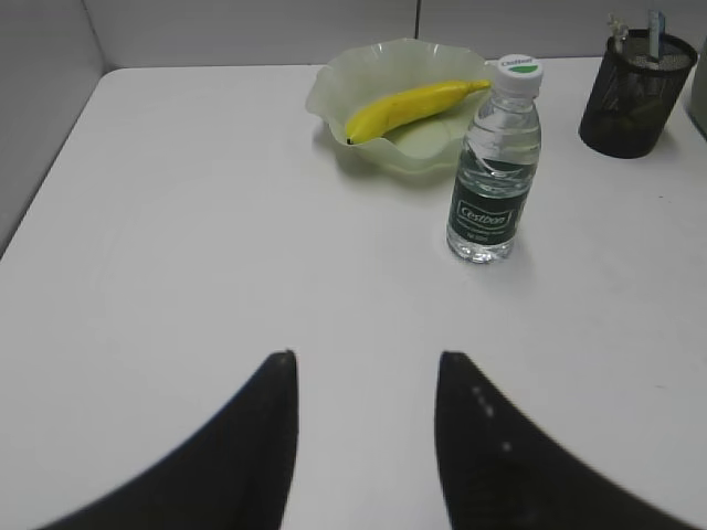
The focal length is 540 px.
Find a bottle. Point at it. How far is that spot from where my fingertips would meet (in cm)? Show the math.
Where the fingertips would meet: at (366, 405), depth ≈ 12.0 cm
Bottle: at (499, 155), depth ≈ 38.7 cm
Forward = object depth − fingertip depth = 38.7 − 12.0 = 26.7 cm
Right of the fingertips ≈ 10.1 cm
Down from the fingertips ≈ -10.0 cm
Distance = √(forward² + right² + down²) = √(26.7² + 10.1² + (-10.0)²) = 30.2 cm
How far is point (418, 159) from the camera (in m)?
0.50
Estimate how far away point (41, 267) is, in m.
0.47
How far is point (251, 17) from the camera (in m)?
0.66
